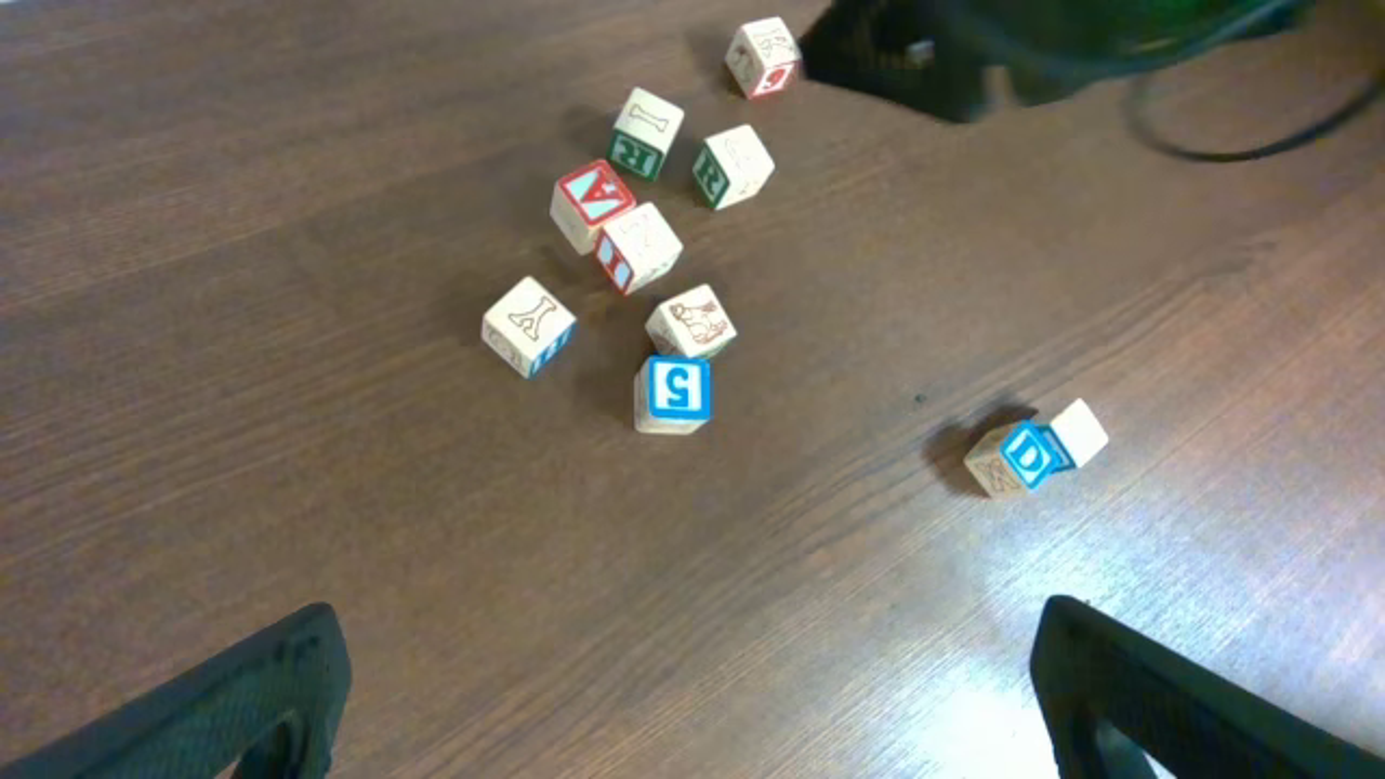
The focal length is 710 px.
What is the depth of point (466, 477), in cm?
32.2
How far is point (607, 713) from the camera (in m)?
0.311
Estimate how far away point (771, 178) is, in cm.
41.9
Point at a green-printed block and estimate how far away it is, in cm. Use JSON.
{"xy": [632, 152], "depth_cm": 37.2}
